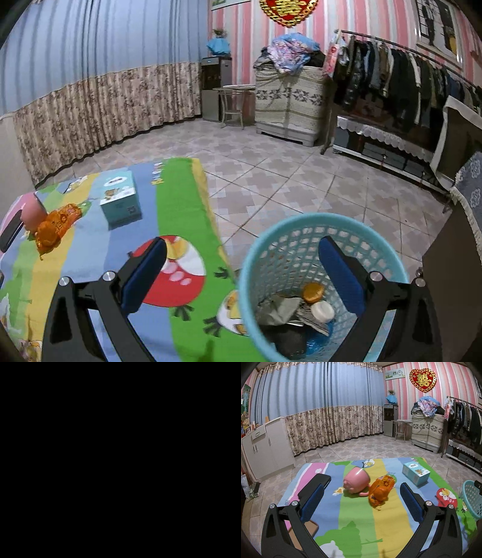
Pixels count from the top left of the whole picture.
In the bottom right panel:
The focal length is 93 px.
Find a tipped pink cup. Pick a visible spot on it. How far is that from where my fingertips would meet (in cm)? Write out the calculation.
Where the fingertips would meet: pixel (361, 482), depth ≈ 13.1 cm
Tipped pink cup: pixel (356, 482), depth ≈ 27.5 cm
Ahead = object depth - fingertip depth = 27.5 - 13.1 = 14.4 cm
Right of the fingertips ≈ -1.5 cm
Down from the fingertips ≈ 4.0 cm
Distance = sqrt(ahead^2 + right^2 + down^2) = sqrt(14.4^2 + (-1.5)^2 + 4.0^2) = 15.0 cm
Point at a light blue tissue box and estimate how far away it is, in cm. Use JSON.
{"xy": [416, 472], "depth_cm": 30.3}
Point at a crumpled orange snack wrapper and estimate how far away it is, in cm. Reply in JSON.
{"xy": [382, 490], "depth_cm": 25.2}
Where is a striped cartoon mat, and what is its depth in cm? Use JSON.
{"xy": [355, 514], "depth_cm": 22.4}
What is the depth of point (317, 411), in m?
1.734
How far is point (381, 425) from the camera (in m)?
2.894
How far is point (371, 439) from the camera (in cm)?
250.2
